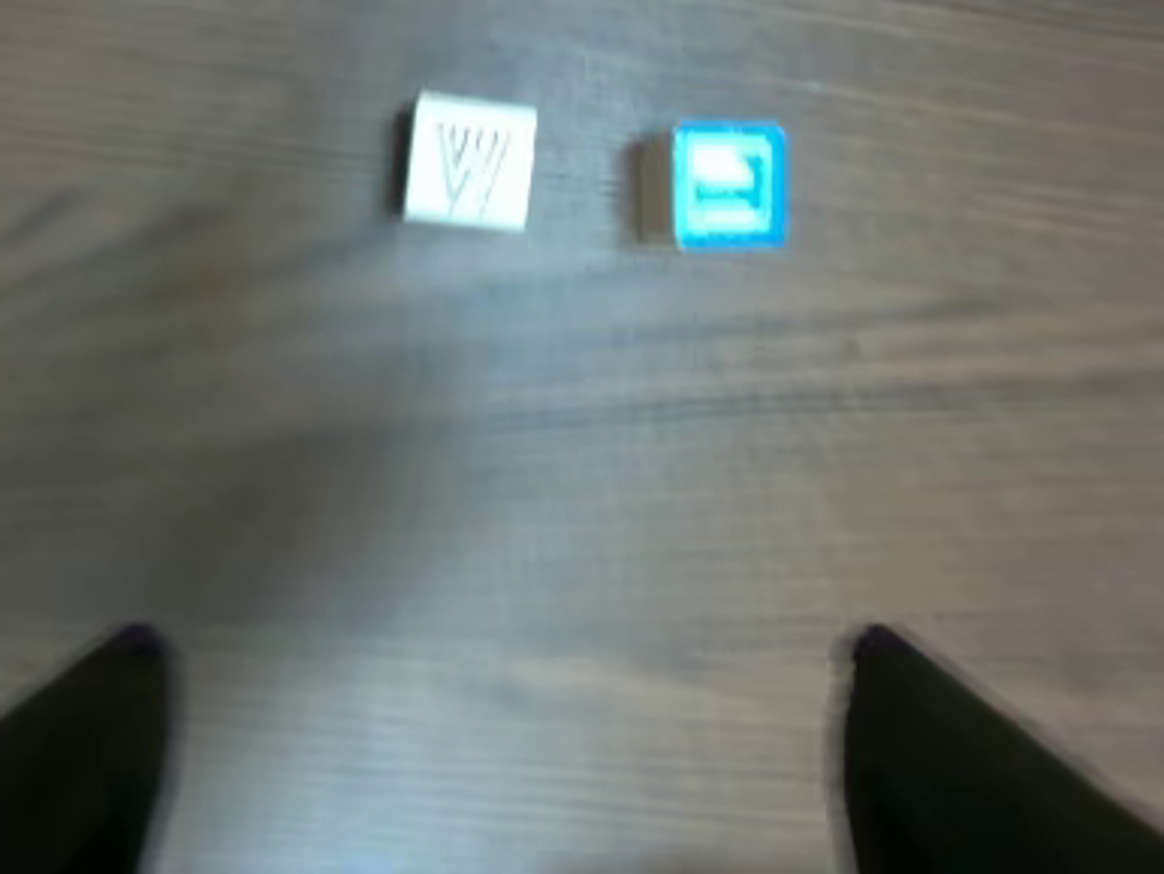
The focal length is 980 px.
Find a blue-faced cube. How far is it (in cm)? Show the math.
Position in the image: (719, 170)
Endpoints: (714, 122), (714, 248)
Apparent size = 248 − 122 = 126 px
Actual size ≈ 3.2 cm
Distance = focal length × actual size / apparent size = 980 × 3.2 / 126 = 24.9 cm
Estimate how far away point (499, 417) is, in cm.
27.8
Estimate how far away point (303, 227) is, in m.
0.27
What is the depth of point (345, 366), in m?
0.27
